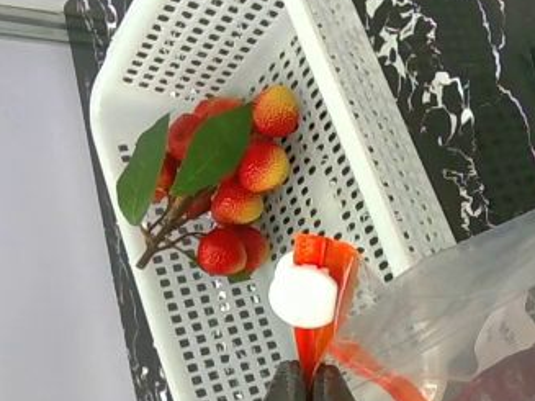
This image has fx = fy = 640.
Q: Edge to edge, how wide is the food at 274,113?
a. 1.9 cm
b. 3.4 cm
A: b
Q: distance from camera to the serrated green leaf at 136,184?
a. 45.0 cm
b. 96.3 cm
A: a
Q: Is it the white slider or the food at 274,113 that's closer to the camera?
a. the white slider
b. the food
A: a
